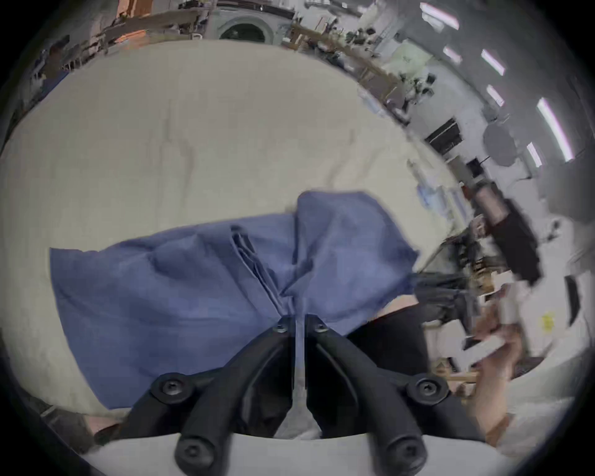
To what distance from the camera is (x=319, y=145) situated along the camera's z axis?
275mm

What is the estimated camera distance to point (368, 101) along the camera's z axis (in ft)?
2.025

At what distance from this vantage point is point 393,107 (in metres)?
2.735

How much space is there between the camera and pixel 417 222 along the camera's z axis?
0.382m

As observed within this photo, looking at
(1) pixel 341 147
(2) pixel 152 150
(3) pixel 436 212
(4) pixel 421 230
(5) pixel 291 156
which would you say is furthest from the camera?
(3) pixel 436 212

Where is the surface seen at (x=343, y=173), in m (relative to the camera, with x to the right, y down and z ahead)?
(0.077, -0.110, 0.280)

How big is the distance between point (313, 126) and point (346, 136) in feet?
0.328

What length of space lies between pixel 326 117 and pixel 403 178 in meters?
0.275

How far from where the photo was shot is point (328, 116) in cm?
34.8

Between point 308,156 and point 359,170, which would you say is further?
point 359,170

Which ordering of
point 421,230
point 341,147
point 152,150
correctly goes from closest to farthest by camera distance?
point 152,150, point 341,147, point 421,230

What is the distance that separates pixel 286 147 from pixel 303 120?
0.104m

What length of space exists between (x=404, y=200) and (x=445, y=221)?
1.044 feet

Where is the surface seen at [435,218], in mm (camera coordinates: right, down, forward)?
(448, -65, 459)

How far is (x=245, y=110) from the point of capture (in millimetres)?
223

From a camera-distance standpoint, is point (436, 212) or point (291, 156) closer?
point (291, 156)

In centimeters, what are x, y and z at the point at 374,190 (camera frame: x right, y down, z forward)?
(14.9, -9.3, 31.5)

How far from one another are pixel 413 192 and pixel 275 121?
41.8cm

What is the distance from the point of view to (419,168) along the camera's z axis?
0.508 metres

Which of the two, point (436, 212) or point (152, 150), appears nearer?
point (152, 150)

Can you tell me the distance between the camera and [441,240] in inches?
17.17

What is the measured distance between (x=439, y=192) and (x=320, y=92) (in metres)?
0.605

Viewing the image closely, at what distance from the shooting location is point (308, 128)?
281 mm
